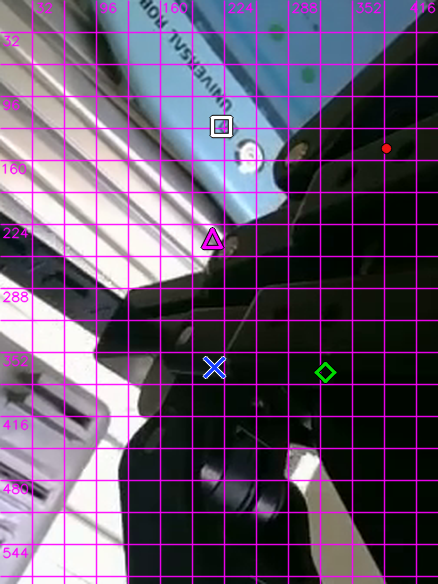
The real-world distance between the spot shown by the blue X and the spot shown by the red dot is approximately 3.9 cm.
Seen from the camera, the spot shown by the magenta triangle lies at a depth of 37.3 cm.
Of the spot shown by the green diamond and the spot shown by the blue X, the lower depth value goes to the spot shown by the green diamond.
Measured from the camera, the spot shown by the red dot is 8.8 cm away.
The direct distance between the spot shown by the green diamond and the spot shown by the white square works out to 27.9 cm.
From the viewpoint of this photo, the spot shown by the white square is 34.3 cm away.
